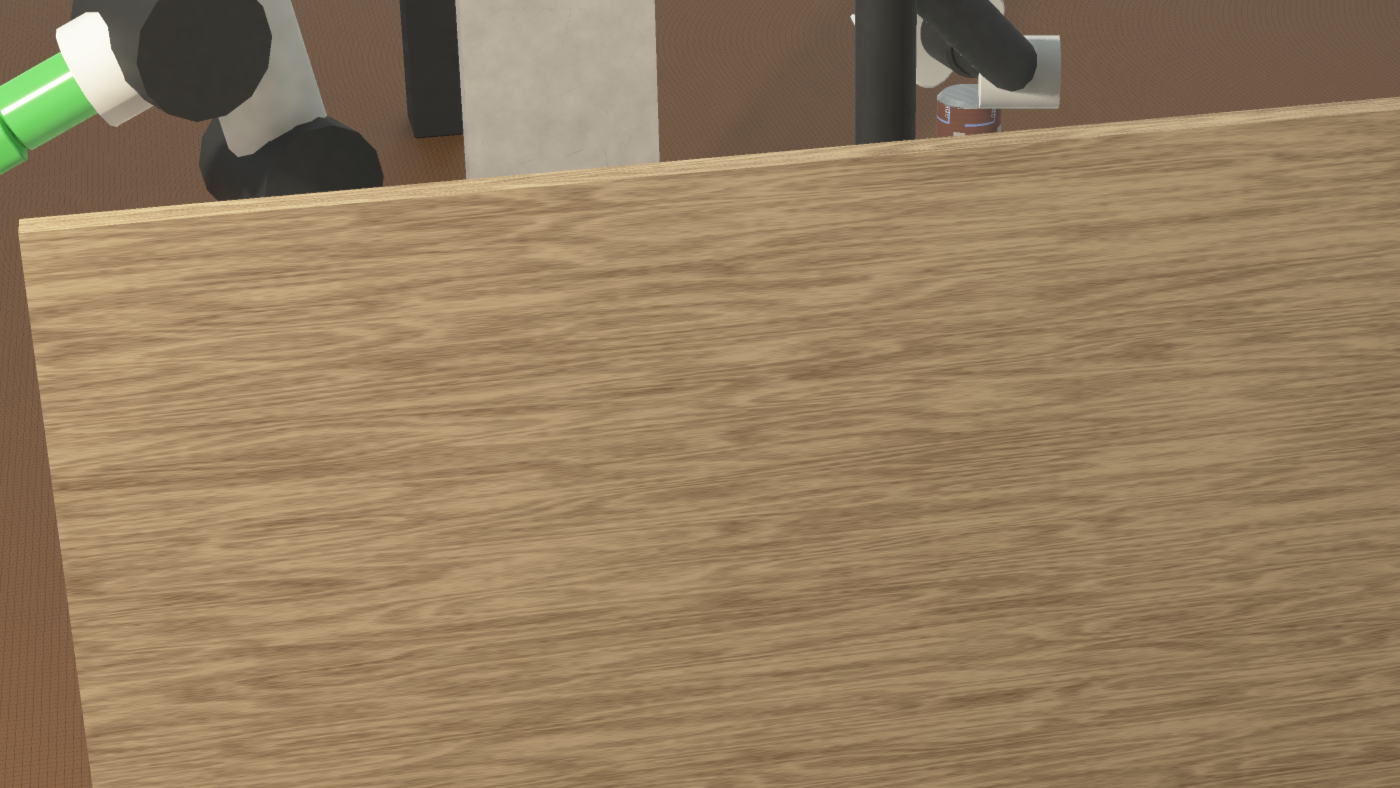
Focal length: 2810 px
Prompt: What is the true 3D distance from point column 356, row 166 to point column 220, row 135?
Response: 0.12 m or so.

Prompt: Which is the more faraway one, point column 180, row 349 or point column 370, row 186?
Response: point column 370, row 186

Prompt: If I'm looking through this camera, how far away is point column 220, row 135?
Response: 2.22 m or so.

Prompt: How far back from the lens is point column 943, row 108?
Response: The camera is 2.31 m from point column 943, row 108.

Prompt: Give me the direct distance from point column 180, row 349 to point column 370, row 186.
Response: The distance is about 0.77 m.

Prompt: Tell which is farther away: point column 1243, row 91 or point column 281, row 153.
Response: Probably point column 1243, row 91.

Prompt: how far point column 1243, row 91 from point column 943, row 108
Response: 3.35 m or so.

